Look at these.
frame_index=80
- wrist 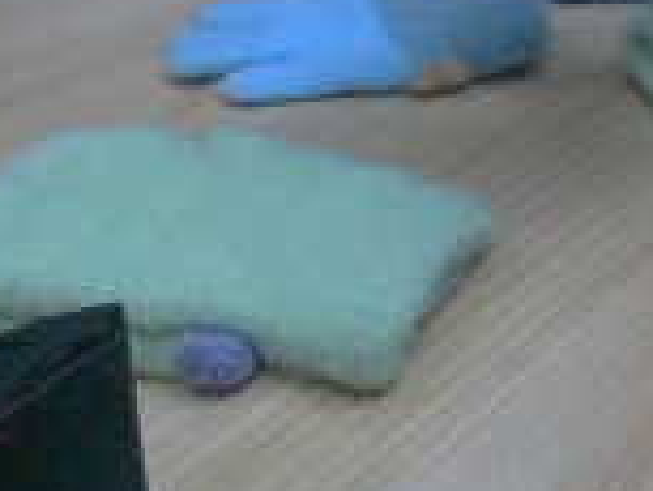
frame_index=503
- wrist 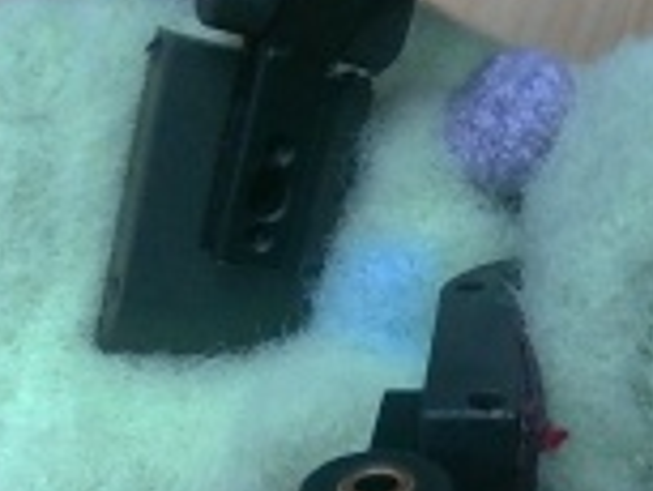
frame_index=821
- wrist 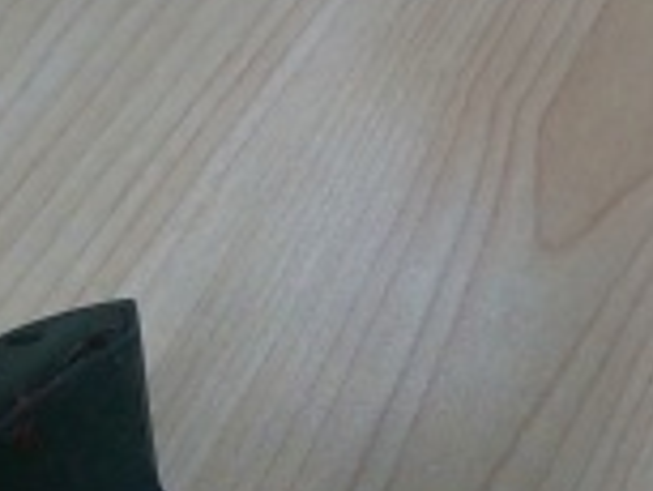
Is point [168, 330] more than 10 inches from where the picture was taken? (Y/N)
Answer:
N
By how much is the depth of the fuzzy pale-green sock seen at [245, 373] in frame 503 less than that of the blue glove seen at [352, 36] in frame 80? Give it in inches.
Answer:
8.8 inches
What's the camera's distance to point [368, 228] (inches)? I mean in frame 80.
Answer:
8.2 inches
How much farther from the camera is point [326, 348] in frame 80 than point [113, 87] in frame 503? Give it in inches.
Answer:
3.2 inches
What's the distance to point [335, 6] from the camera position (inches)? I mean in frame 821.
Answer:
6.5 inches
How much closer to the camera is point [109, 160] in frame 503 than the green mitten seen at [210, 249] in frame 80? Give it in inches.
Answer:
4.2 inches
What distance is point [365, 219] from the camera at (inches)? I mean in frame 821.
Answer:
5.4 inches
